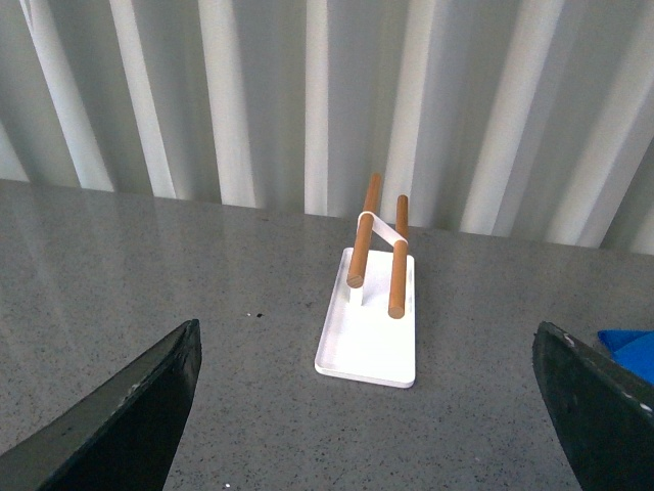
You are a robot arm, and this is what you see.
Gripper needs to face the tray at pixel (x=369, y=338). What's the shift across and up/down in centimeters?
Answer:
right: 4.2, then down: 25.4
Robot self-check: advance 67 cm in gripper direction; still short of the tray at pixel (x=369, y=338)?
Answer:
no
